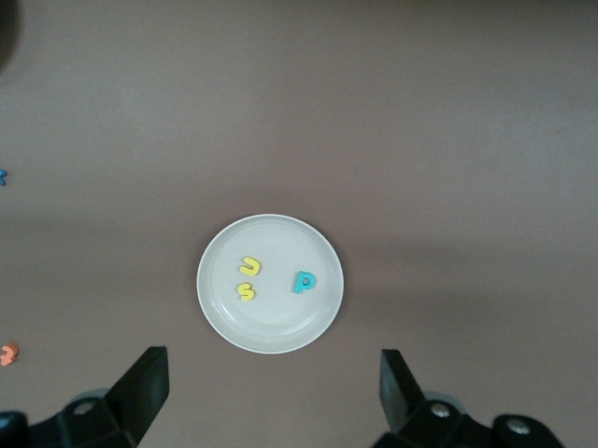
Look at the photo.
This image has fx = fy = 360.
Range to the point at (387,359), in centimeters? 13.7 cm
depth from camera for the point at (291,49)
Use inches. 18.3 in
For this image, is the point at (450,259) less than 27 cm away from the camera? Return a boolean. false
